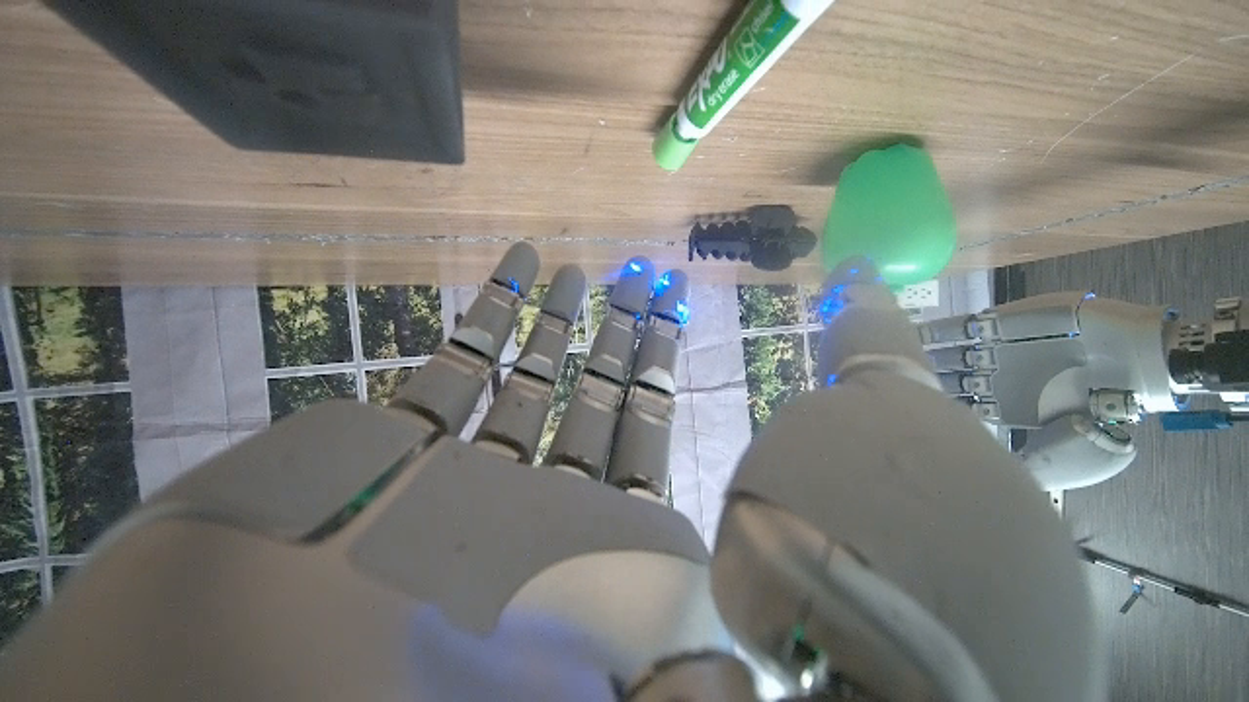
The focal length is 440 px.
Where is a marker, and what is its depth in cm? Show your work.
Pixel: (738, 73)
Edge pixels: (713, 51), (750, 86)
Apparent span = sqrt((750 - 713)^2 + (86 - 51)^2) = 51 px
Physical span ≈ 1.7 cm
Depth = focal length * physical span / apparent span = 440 * 1.7 / 51 = 14.7 cm
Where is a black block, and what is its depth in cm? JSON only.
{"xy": [293, 78], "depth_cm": 8.0}
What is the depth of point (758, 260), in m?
0.35
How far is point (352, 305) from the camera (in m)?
0.60
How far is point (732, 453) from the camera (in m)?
0.73
